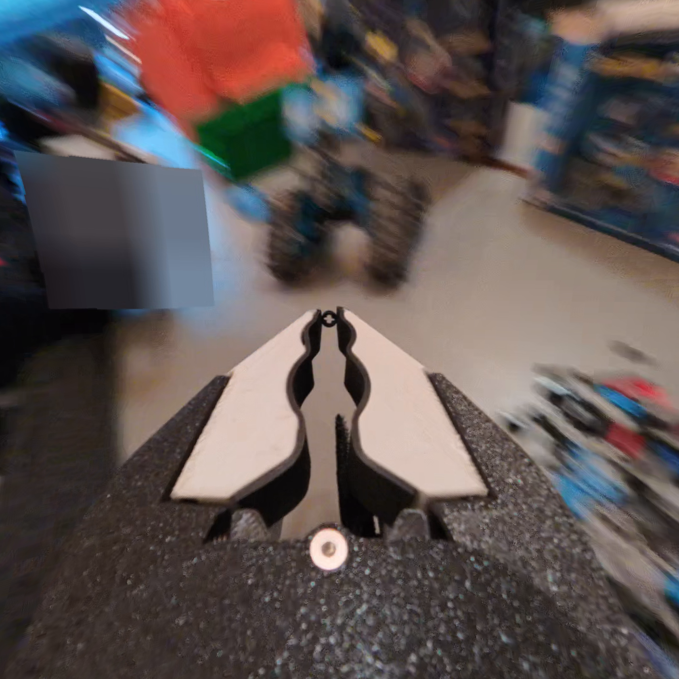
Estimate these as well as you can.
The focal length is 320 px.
Which sits further from the lens, the orange case at column 220, row 47 or the grey table at column 467, row 294?
the orange case
Let me know the depth of the green bin at column 249, row 138.
56.6 cm
Need depth of pixel column 278, row 507 from the camera.
7.1 cm
What is the distance between the camera and pixel column 99, row 8?
423.7 cm
When you look at this picture and think about how far things are from the camera, which would you say is nearer, pixel column 135, row 518 or pixel column 549, row 91?
pixel column 135, row 518
In this picture, how far from the camera is pixel column 232, row 310?
35.4 cm
Of pixel column 3, row 574 and pixel column 67, row 432, which is a longer way from the camera?
pixel column 67, row 432
